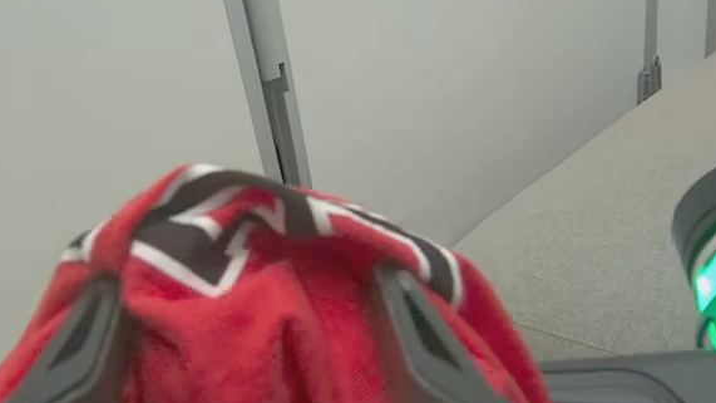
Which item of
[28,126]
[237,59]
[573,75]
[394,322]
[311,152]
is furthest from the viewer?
[573,75]

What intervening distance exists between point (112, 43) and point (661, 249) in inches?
19.64

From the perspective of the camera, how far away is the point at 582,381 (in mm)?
113

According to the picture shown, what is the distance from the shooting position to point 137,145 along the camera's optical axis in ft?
1.933

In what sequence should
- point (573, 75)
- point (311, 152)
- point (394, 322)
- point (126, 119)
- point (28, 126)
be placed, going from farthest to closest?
point (573, 75) > point (311, 152) > point (126, 119) > point (28, 126) > point (394, 322)

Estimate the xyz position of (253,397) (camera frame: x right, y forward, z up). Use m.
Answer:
(-0.015, 0.088, -0.029)

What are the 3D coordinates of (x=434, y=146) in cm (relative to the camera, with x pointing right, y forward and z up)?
(11.6, 97.2, 8.5)

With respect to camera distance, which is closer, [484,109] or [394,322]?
[394,322]

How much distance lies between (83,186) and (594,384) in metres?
0.537

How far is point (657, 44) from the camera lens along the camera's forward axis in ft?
5.263

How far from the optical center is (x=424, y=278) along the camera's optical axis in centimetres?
10.2

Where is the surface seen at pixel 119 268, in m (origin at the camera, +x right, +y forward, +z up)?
(-0.039, 0.095, -0.011)

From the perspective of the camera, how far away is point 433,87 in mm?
944

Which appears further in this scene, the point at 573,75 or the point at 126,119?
the point at 573,75

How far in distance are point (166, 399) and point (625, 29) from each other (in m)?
1.535

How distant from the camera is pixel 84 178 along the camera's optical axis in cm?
55.2

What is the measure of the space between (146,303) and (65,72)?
0.510 meters

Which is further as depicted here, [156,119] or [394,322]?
[156,119]

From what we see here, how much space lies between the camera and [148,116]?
1.954 feet

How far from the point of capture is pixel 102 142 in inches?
22.11

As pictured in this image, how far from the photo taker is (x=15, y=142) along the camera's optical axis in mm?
500

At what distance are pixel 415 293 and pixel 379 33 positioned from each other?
0.776 meters
